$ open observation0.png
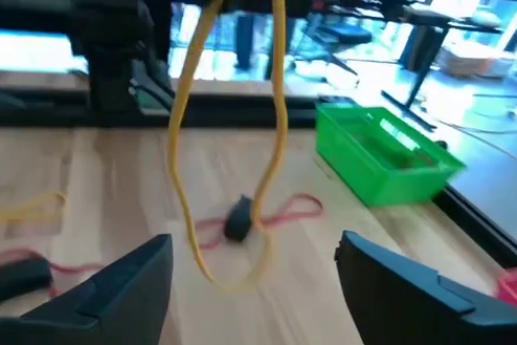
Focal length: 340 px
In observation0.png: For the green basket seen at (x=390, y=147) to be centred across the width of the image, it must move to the left.
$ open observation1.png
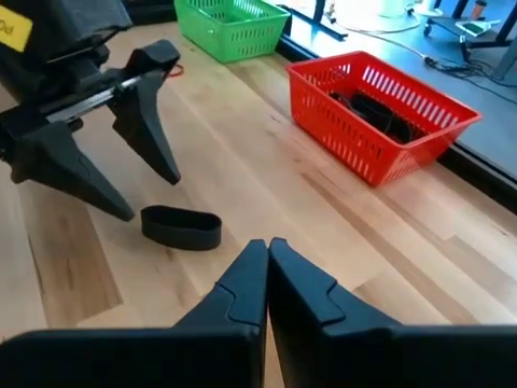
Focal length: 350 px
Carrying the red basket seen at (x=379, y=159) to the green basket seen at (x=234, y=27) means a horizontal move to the left in the frame.
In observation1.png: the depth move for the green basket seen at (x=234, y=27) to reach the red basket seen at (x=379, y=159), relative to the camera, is closer
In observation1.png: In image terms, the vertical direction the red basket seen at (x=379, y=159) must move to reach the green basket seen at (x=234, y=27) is up.
